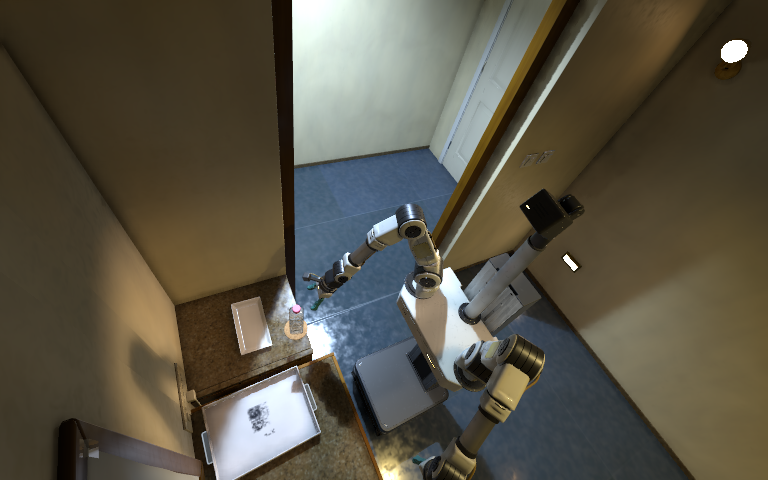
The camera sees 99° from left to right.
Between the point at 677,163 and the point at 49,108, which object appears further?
the point at 677,163

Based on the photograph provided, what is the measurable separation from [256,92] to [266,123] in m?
0.10

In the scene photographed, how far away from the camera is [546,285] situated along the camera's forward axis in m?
2.74

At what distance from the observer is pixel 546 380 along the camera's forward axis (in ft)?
7.61

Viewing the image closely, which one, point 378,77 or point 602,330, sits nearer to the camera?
point 602,330

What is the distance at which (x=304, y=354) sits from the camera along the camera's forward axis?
138.6cm

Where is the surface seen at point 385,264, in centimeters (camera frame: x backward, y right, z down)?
(-263.3, 1.2, 19.6)

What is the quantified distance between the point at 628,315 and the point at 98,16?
2.84m

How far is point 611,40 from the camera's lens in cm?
131.4

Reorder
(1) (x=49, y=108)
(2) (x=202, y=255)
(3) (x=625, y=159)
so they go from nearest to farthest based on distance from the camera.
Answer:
1. (1) (x=49, y=108)
2. (2) (x=202, y=255)
3. (3) (x=625, y=159)

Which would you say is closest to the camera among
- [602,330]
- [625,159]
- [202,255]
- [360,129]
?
[202,255]

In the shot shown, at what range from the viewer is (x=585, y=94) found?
153.3 centimetres

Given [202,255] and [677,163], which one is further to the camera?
[677,163]

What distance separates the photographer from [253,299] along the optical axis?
1467mm

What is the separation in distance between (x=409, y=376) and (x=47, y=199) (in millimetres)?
1732

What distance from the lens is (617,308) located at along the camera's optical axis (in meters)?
2.26

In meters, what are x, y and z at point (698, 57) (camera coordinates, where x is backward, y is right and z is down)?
(-1.608, 1.537, -0.892)

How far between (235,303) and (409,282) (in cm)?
77.1

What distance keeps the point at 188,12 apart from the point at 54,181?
1.395 ft

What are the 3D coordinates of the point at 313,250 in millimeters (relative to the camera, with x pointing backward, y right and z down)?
(-2573, -551, 82)

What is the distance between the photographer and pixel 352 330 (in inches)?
88.51

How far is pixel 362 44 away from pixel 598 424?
313.5 cm

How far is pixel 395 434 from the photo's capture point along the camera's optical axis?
1.92m
